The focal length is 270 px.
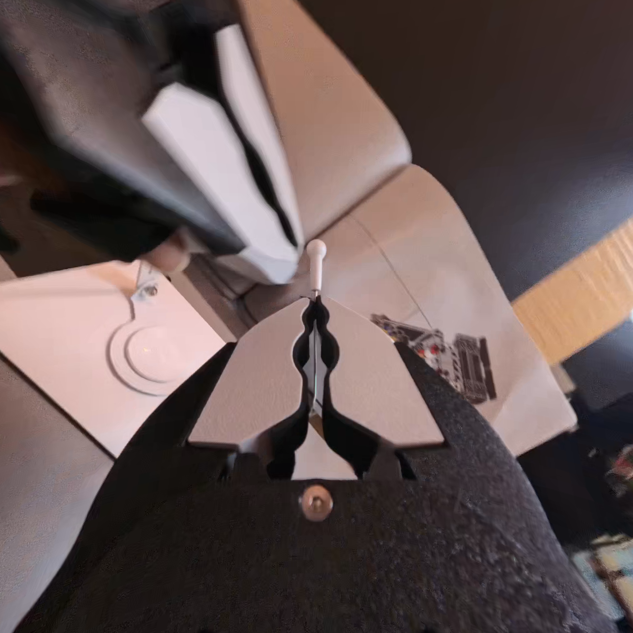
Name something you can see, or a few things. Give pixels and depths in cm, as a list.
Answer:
- white tray (85, 328): 23.5 cm

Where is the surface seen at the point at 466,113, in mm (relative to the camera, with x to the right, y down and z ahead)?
(82, -111, 145)

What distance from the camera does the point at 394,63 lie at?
14.1 cm

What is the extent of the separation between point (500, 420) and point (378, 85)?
7.95 inches

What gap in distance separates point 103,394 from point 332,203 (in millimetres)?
234

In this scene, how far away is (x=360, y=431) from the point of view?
2.61 inches

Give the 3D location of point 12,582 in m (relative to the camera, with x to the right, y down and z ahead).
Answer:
(-0.163, 0.142, 0.142)

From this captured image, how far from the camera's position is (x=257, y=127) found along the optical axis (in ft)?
0.316

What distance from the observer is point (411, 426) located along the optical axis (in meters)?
0.068

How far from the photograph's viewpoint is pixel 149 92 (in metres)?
0.057

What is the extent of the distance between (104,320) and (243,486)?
0.274 metres

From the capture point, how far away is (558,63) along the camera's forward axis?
14.1 centimetres

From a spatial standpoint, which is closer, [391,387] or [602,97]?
[391,387]

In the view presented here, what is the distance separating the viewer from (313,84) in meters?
0.127

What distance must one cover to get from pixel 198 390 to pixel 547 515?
186.3 centimetres

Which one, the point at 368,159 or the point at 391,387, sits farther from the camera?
the point at 368,159

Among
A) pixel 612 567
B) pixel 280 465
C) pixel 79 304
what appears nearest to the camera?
pixel 79 304

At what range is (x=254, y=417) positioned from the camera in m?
0.069
